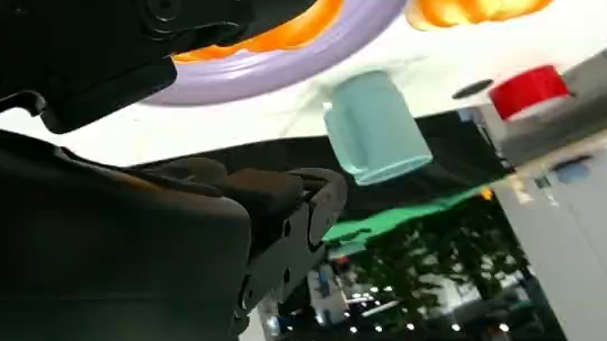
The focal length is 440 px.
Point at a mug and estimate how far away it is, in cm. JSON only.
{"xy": [378, 143], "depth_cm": 41.2}
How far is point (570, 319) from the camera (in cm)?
237.0
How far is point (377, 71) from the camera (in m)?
0.450
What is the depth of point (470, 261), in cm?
382.2
